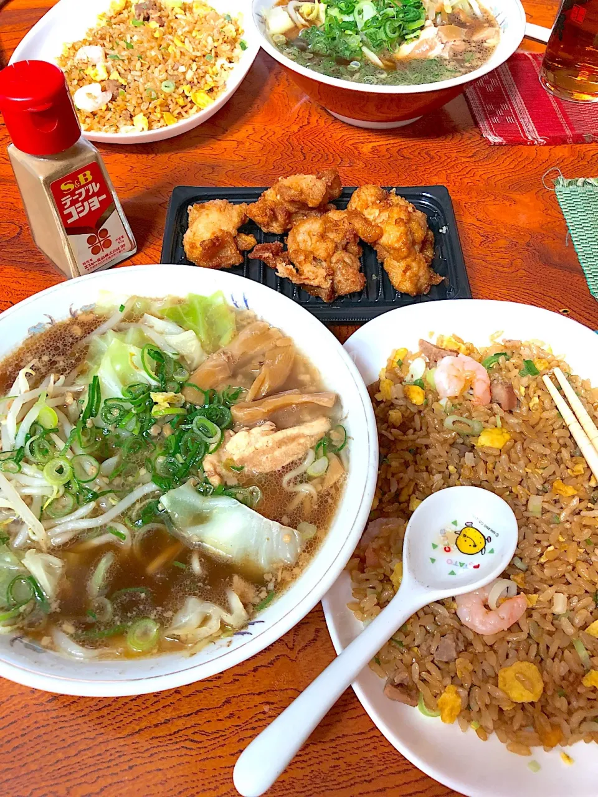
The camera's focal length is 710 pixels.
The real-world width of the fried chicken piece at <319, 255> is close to 5 cm.
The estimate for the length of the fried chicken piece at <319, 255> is 7 cm.
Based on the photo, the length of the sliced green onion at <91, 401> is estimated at 2 cm.
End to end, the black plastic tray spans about 17 cm.
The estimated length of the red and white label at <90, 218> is 5 cm.
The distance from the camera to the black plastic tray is 40 cm.
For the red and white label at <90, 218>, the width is 3 cm.
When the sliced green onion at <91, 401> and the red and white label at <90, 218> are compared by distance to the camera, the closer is the sliced green onion.
